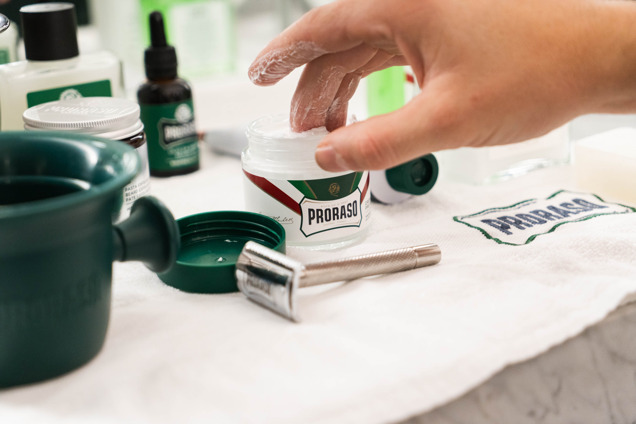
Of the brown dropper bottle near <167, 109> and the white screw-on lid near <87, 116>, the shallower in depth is the white screw-on lid.
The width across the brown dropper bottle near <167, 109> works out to three centimetres.
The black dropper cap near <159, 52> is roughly two centimetres across.
